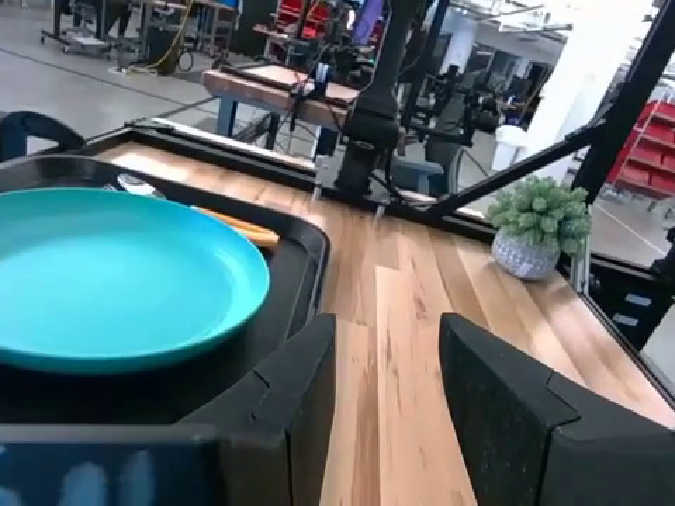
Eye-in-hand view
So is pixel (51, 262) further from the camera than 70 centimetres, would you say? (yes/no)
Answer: No
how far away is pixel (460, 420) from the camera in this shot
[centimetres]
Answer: Around 9.0 centimetres
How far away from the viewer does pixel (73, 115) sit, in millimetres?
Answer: Around 3328 millimetres
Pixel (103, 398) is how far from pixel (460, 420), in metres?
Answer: Around 0.266 metres
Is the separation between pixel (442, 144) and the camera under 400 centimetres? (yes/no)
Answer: Yes
